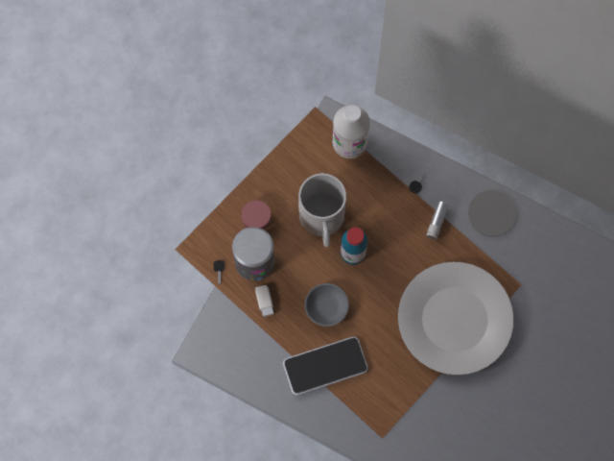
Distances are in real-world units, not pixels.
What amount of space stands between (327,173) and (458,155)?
0.766 m

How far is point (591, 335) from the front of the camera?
2683 millimetres

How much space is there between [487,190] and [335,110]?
0.329 m

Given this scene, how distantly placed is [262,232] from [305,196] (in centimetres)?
14.4

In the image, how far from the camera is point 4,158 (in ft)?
11.353

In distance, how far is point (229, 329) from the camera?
2.686 meters

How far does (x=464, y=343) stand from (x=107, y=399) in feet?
3.224

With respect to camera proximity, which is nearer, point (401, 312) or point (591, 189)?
point (401, 312)

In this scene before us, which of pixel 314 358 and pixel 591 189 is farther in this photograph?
pixel 591 189

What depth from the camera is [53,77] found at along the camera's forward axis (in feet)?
11.543

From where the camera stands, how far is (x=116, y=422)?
10.778 ft

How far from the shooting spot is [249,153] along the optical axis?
3.464 meters

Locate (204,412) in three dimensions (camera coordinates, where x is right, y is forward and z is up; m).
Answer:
(-0.230, 3.291, -0.409)

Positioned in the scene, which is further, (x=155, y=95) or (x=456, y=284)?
(x=155, y=95)

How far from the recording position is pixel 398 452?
2623 millimetres

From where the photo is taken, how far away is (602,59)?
2.759 m

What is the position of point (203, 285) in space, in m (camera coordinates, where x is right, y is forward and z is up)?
(-0.238, 3.373, -0.127)
